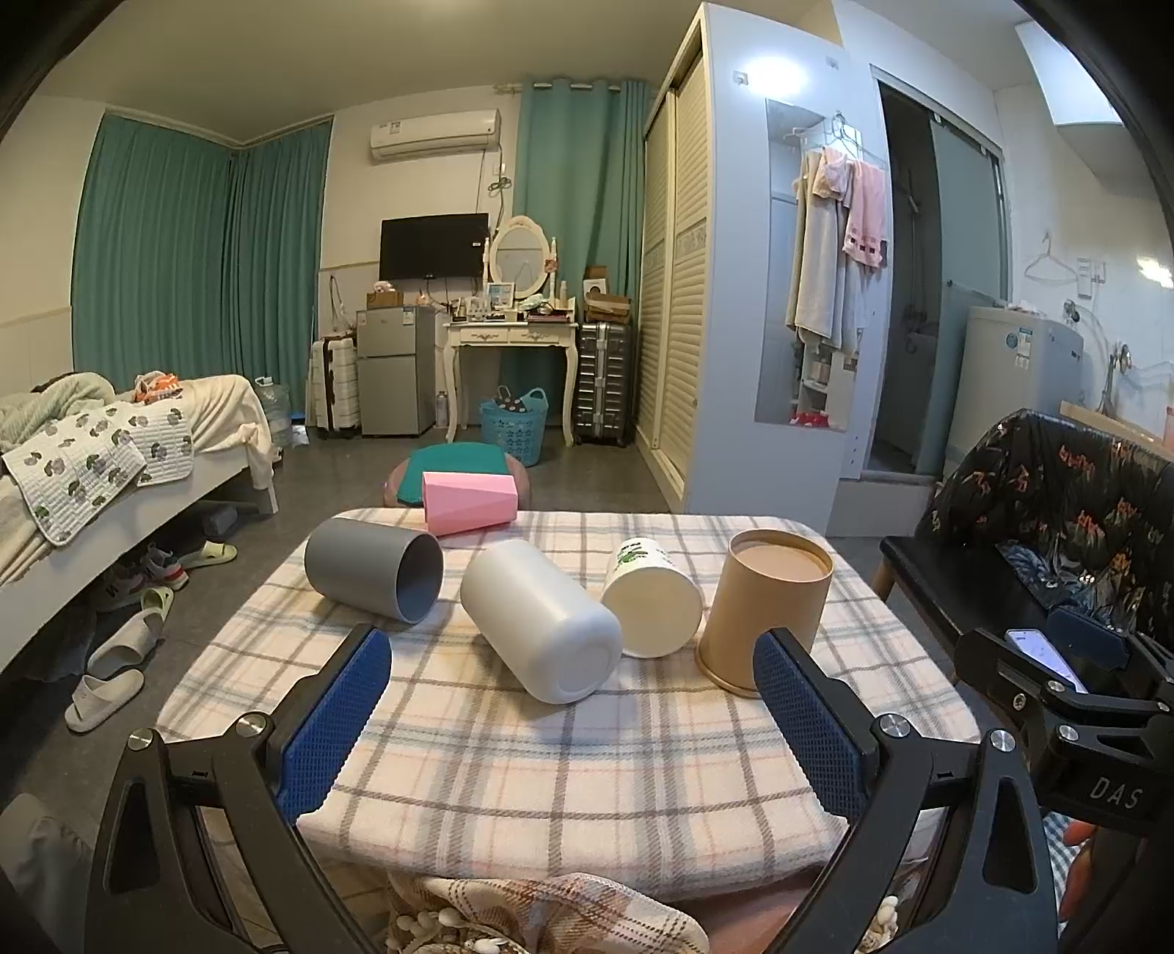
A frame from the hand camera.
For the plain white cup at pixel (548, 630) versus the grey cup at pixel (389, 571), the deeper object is the grey cup.
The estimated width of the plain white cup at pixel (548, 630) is 7 cm.
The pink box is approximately 6 cm in width.
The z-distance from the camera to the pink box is 45 cm.
